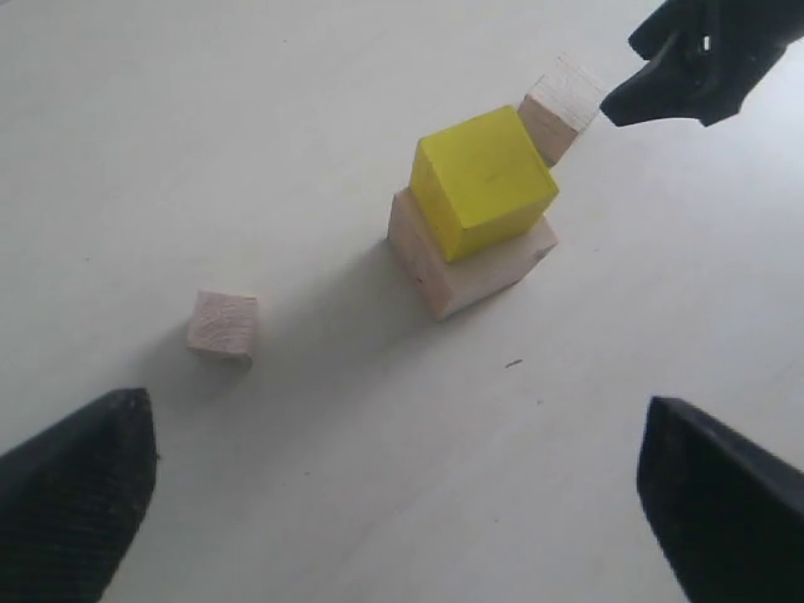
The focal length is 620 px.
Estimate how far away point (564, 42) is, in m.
0.542
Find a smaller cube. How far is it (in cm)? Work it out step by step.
Pixel: (562, 103)
Endpoints: (532, 89), (582, 131)
Span in pixels = √((582 − 532)² + (131 − 89)²) = 65 px
Real span ≈ 4.9 cm
Distance = focal length × real span ÷ span in pixels = 620 × 4.9 ÷ 65 = 46.7 cm
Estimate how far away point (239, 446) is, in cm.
41.8
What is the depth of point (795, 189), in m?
0.518
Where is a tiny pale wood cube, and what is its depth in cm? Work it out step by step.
Pixel: (224, 319)
Endpoints: (190, 322), (255, 330)
Span in pixels = √((255 − 190)² + (330 − 322)²) = 65 px
Real span ≈ 4.1 cm
Distance = focal length × real span ÷ span in pixels = 620 × 4.1 ÷ 65 = 39.1 cm
